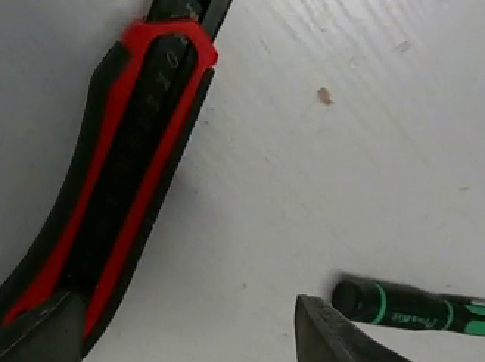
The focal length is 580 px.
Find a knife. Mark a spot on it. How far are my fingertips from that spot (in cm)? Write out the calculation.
Where the fingertips would meet: at (186, 309), depth ≈ 14.9 cm
Knife: at (123, 165), depth ≈ 18.0 cm
Forward = object depth − fingertip depth = 18.0 − 14.9 = 3.1 cm
Right of the fingertips ≈ -2.1 cm
Down from the fingertips ≈ -4.1 cm
Distance = √(forward² + right² + down²) = √(3.1² + (-2.1)² + (-4.1)²) = 5.6 cm
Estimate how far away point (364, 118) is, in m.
0.199
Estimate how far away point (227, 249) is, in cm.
22.1
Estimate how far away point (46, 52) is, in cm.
17.4
